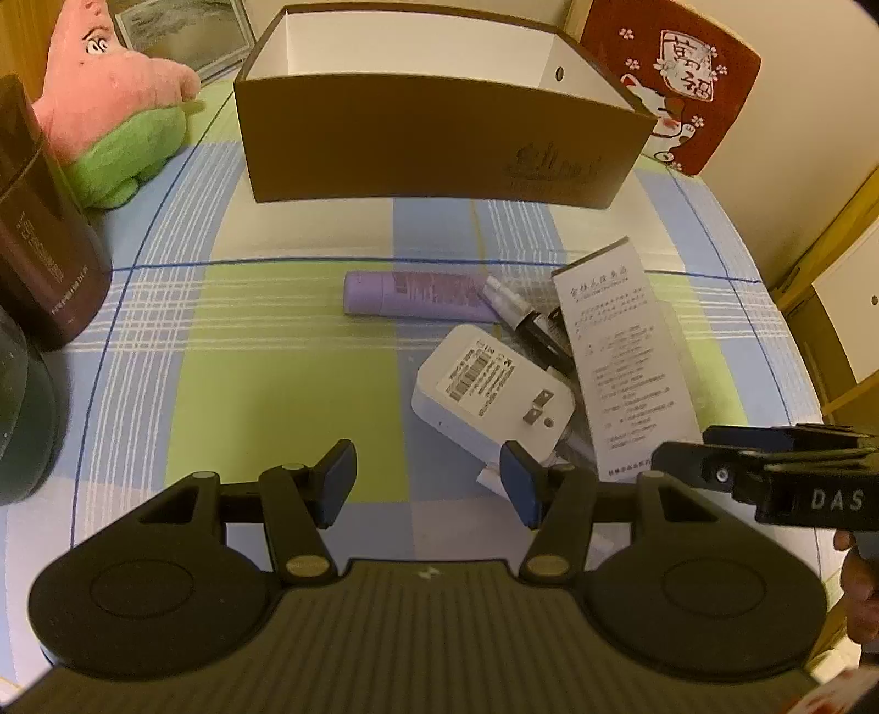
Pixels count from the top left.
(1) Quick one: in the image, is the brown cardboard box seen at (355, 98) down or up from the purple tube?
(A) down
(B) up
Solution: B
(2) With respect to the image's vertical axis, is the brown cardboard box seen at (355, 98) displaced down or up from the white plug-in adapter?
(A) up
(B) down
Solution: A
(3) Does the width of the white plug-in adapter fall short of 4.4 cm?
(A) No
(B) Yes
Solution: A
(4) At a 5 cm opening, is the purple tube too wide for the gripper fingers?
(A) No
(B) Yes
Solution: A
